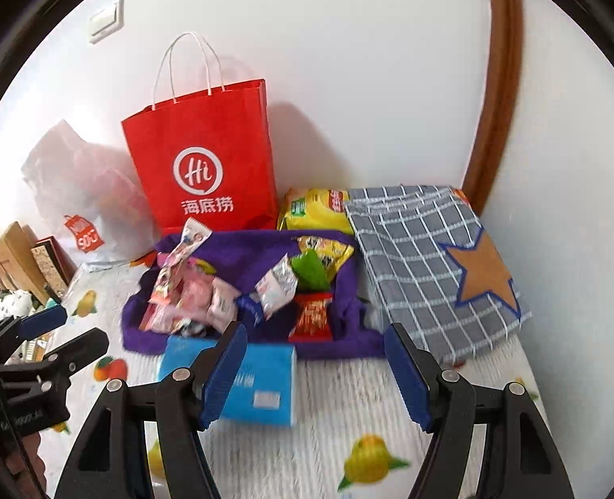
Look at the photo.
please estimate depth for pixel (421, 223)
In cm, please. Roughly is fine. 42 cm
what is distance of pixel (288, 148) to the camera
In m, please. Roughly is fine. 0.45 m
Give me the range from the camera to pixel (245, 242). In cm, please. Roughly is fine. 42 cm
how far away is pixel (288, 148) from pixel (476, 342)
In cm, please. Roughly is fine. 46 cm
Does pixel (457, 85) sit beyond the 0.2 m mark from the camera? Yes
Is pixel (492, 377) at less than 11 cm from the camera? No
